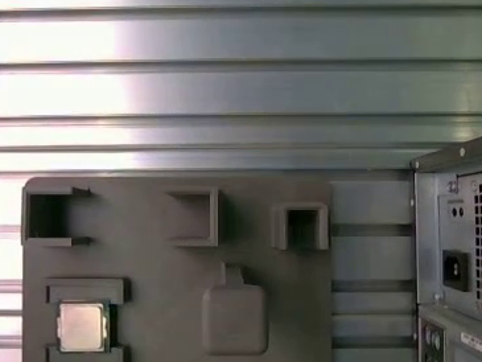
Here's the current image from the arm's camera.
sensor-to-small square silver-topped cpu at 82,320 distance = 14 inches
